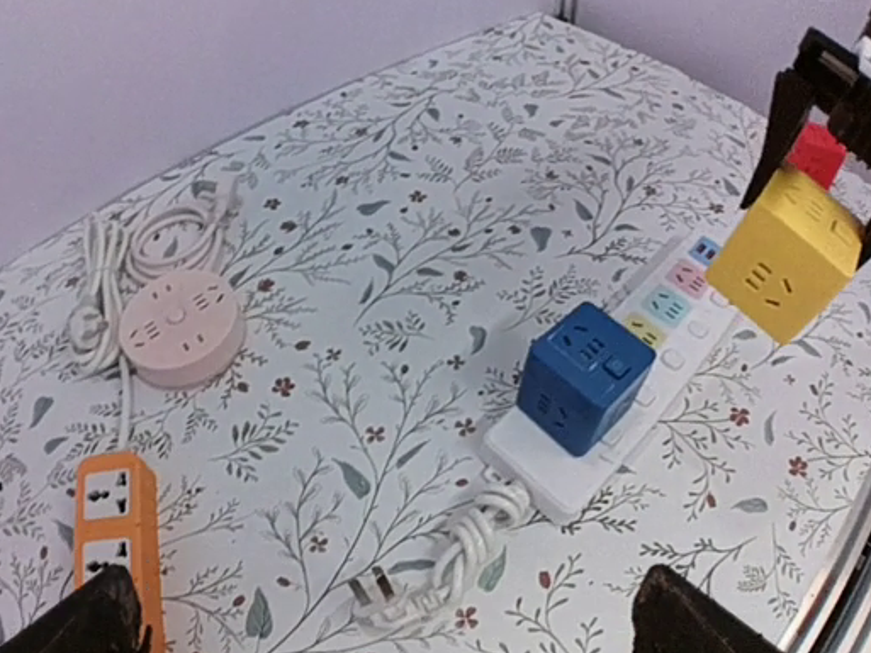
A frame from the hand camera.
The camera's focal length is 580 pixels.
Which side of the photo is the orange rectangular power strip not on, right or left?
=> right
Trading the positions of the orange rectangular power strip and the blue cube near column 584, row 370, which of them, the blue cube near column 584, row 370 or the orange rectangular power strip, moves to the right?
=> the orange rectangular power strip
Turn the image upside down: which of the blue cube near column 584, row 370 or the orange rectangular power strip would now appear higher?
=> the orange rectangular power strip
